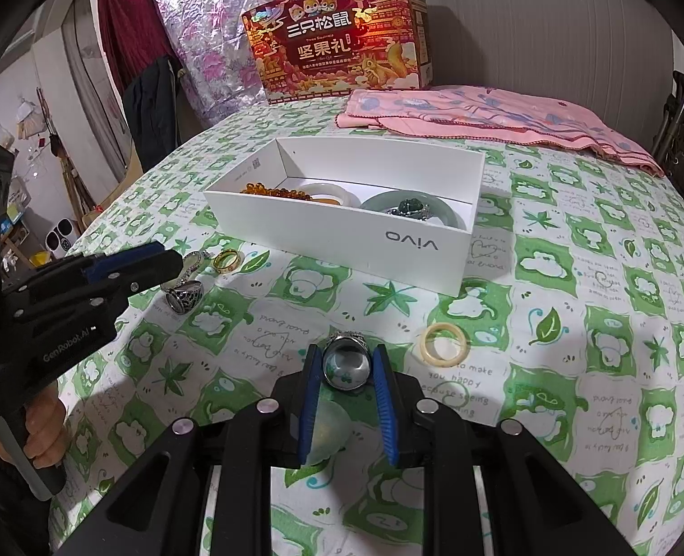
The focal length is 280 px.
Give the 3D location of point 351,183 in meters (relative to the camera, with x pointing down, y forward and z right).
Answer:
(-0.084, 0.234, 0.008)

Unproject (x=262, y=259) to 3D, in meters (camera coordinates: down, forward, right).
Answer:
(-0.013, 0.190, -0.056)

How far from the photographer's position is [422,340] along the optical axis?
127 millimetres

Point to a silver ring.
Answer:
(347,362)

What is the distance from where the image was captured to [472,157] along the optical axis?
0.164 metres

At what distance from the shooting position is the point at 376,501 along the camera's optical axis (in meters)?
0.083

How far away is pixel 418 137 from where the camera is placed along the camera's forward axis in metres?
0.282

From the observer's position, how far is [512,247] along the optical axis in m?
0.157

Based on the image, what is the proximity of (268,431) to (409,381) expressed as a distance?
5.1 cm

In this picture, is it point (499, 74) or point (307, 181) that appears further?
point (499, 74)

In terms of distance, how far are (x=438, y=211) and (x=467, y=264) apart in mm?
46

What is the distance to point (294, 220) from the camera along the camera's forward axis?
0.525 ft

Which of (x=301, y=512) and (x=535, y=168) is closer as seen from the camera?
(x=301, y=512)

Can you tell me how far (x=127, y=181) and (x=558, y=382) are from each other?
5.108 feet

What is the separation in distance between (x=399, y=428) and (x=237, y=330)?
11.5 cm

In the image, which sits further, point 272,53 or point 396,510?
point 272,53

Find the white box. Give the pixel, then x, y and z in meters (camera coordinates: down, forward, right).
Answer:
(348,236), at (-0.022, 0.148, 0.003)

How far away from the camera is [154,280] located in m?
0.131

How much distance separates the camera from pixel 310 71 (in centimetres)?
49.1
